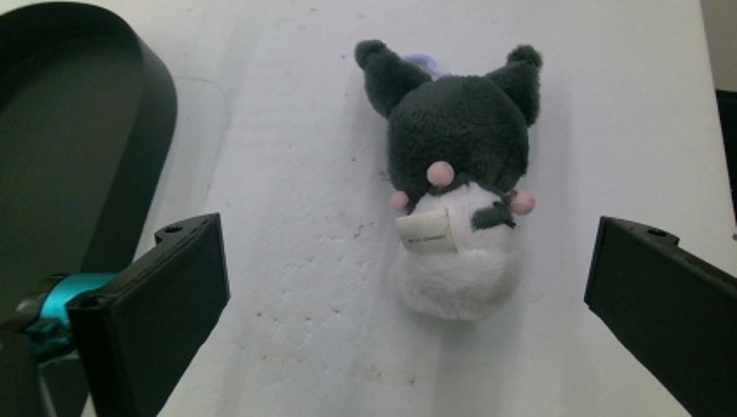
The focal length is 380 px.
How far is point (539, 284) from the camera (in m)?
0.175
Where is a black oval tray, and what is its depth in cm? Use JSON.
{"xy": [77, 157], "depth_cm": 23.0}
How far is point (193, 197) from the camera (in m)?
0.212
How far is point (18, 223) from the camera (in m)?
0.220
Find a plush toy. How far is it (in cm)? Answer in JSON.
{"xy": [456, 198], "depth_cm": 13.8}
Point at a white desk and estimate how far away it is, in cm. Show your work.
Location: (298, 287)
Edge pixels: (212, 208), (729, 208)
Apparent size = 729 − 212 = 517 px
True size ≈ 25.7 cm
Distance = focal length × true size ÷ apparent size = 380 × 25.7 ÷ 517 = 18.9 cm
